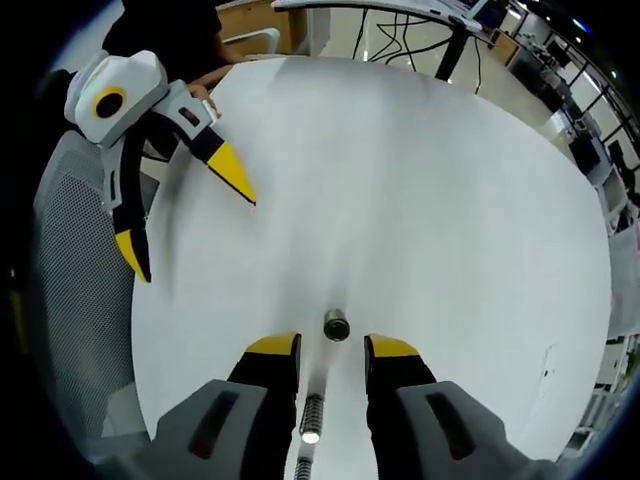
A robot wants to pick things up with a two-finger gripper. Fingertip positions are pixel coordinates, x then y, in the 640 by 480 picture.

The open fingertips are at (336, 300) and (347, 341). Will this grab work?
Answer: Yes

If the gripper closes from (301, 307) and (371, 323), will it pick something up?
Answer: Yes

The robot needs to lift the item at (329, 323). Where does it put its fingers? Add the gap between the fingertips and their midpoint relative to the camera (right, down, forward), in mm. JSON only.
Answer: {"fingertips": [[309, 329], [360, 315]], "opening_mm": 38, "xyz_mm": [5, 56, 143]}

